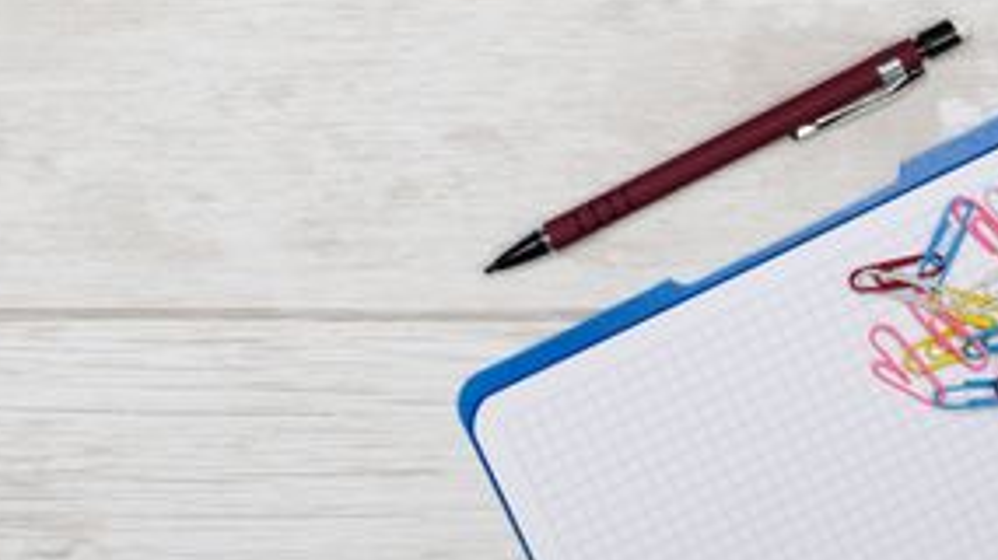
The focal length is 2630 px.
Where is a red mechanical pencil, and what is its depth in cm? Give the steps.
Position in the image: (747, 141)
Edge pixels: (488, 271), (961, 36)
Apparent size = √((961 − 488)² + (271 − 36)²) = 528 px
Actual size ≈ 14.0 cm
Depth = focal length × actual size / apparent size = 2630 × 14.0 / 528 = 69.7 cm
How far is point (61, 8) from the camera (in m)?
0.703
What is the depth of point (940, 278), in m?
0.690
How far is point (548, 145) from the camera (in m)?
0.703
